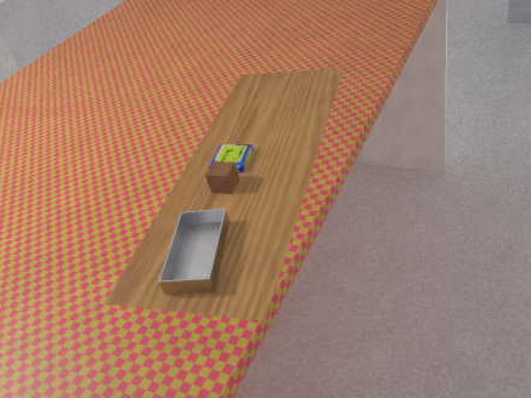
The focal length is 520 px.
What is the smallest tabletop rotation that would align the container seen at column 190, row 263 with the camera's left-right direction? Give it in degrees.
85 degrees
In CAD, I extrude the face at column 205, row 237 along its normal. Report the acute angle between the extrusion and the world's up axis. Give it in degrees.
0 degrees
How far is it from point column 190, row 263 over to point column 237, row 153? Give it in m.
0.266 meters
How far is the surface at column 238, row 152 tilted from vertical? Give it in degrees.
89 degrees
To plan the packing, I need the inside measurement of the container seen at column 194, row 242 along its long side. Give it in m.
0.142 meters
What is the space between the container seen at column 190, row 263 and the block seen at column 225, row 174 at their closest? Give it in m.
0.068 meters
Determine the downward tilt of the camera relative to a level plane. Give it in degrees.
39 degrees
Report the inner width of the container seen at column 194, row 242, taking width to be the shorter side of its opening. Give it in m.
0.072 meters
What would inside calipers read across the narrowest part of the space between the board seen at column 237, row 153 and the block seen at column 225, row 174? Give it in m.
0.017 meters
